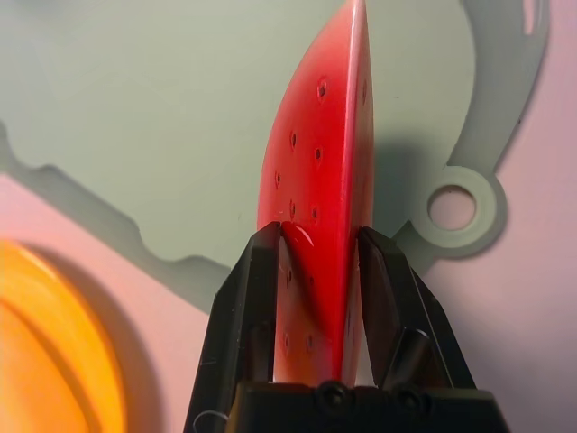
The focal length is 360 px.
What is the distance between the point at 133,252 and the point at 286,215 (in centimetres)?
12.1

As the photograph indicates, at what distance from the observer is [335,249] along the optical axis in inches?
3.67

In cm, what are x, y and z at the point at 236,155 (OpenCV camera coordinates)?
(-2.6, -3.1, 17.8)

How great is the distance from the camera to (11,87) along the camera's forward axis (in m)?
0.217

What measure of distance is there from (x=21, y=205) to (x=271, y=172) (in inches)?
7.37

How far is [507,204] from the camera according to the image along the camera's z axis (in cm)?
14.2

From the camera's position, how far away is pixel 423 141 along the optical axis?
146 millimetres

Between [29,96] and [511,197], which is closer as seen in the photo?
[511,197]

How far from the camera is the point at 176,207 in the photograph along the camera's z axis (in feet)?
0.628

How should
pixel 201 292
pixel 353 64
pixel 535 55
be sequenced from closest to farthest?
1. pixel 353 64
2. pixel 535 55
3. pixel 201 292

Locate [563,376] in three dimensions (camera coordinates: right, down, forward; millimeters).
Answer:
(111, 64, 142)

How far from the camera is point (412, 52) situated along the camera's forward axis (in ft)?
0.476

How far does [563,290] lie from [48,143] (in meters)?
0.275

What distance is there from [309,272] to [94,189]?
160 mm

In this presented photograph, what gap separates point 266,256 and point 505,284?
0.353 feet

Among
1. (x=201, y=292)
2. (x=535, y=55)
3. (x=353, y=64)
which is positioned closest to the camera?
(x=353, y=64)

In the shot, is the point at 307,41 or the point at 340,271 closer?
the point at 340,271

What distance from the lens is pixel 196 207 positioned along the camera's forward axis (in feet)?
0.616

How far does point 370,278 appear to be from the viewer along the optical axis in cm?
10.3

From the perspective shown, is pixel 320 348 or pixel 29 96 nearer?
pixel 320 348

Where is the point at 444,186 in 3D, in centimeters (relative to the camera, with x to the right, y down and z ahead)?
(6.3, -1.3, 14.4)

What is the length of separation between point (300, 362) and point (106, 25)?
20.1 cm

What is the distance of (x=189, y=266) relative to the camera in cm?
19.2
